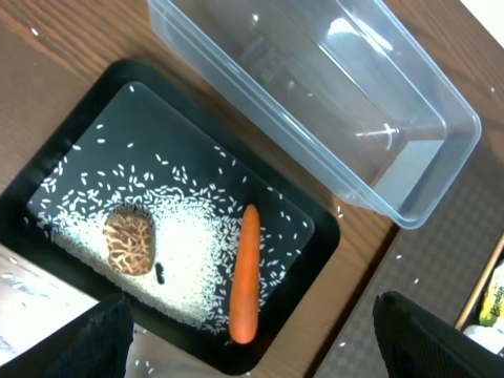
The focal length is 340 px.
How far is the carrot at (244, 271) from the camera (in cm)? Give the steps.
Real span ≈ 13.8 cm
Edges: (242, 343), (247, 207)
Apparent span = √((247 − 242)² + (343 − 207)²) = 136 px
Distance = focal length × real span ÷ apparent span = 340 × 13.8 ÷ 136 = 34.5 cm
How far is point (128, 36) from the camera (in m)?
0.32
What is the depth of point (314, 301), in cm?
39.4
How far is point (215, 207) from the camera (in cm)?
35.2
